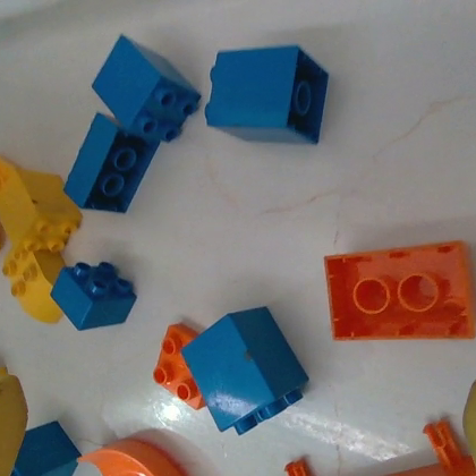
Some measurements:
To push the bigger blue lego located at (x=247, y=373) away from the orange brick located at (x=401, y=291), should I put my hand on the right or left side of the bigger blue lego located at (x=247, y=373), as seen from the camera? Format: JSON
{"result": "right"}

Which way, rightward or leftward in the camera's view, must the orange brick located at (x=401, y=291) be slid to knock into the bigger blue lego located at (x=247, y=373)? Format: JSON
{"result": "leftward"}

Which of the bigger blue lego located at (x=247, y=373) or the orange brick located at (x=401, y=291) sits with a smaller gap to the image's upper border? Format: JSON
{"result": "the orange brick"}

